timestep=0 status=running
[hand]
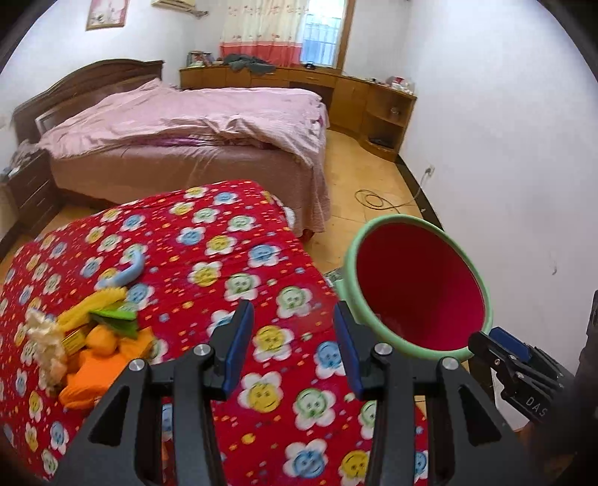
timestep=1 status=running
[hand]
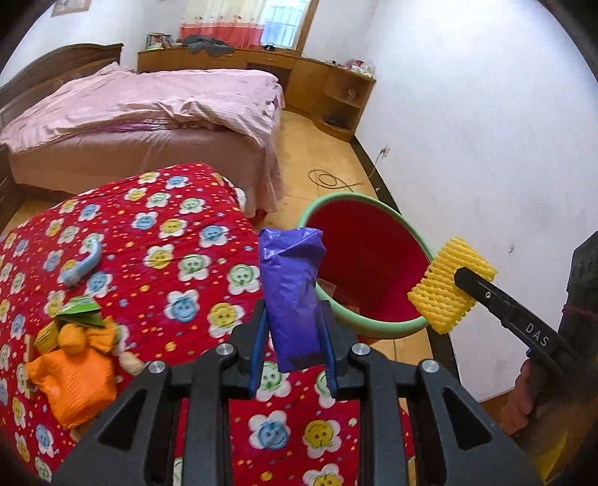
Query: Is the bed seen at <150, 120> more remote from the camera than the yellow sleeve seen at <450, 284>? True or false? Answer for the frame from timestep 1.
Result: true
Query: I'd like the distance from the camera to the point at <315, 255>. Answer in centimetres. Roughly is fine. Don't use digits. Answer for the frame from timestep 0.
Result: one hundred ten centimetres
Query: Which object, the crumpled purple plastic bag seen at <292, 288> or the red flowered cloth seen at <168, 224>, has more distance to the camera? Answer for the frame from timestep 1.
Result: the red flowered cloth
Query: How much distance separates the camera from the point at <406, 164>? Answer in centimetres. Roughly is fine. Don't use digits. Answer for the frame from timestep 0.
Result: one hundred ninety-six centimetres
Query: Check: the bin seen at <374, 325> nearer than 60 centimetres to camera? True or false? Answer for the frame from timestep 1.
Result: true
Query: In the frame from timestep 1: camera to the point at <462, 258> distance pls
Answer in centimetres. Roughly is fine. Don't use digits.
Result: seventeen centimetres
